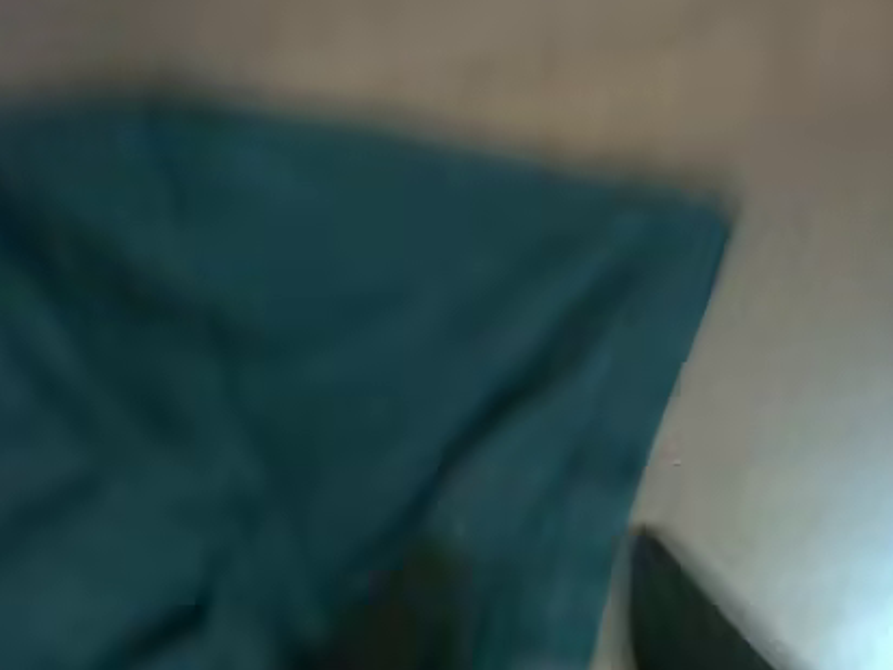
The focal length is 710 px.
### How far am I from the green T-shirt at pixel (237, 345), measured at the fingertips? (in inches) Just the number.
8.8

